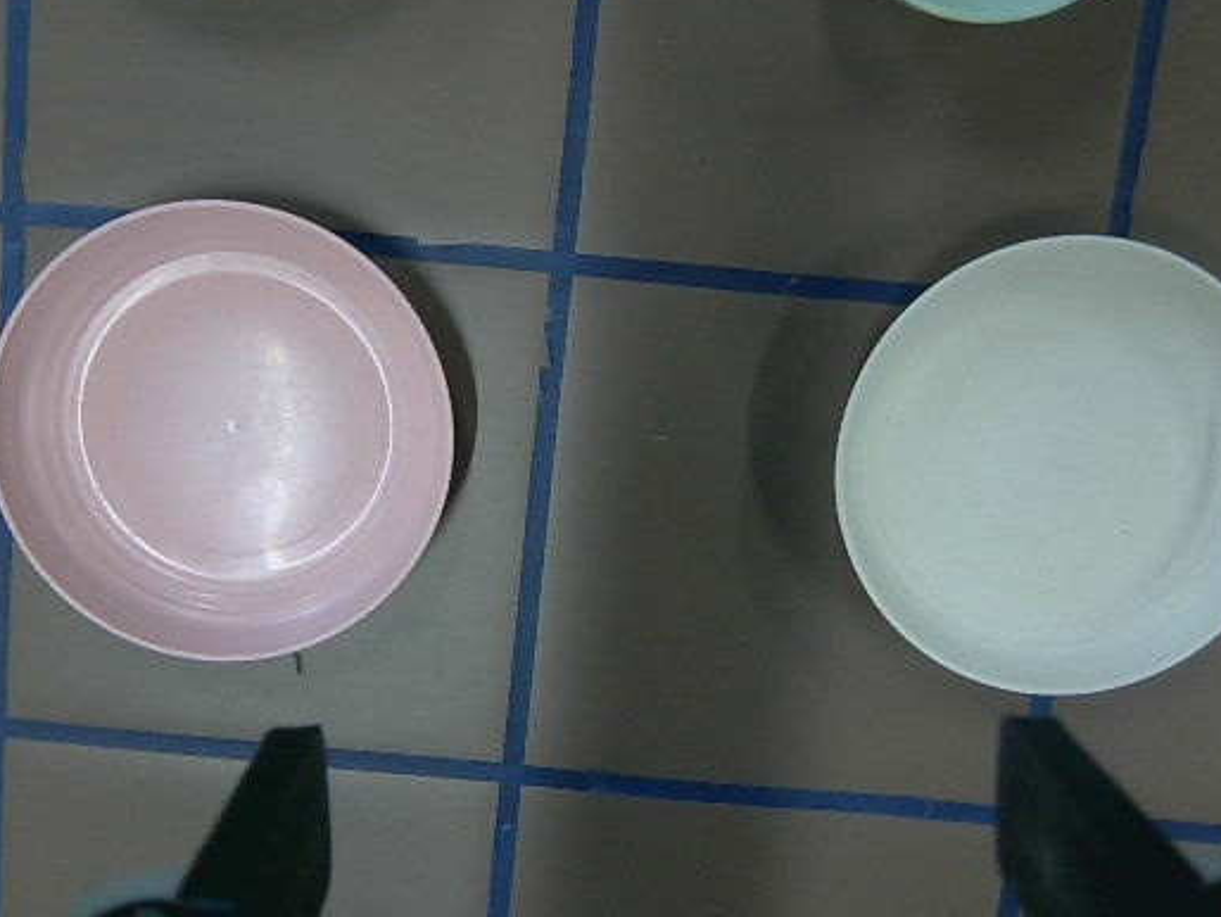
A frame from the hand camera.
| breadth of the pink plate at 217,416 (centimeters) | 20.1 |
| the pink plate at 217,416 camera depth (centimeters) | 49.8 |
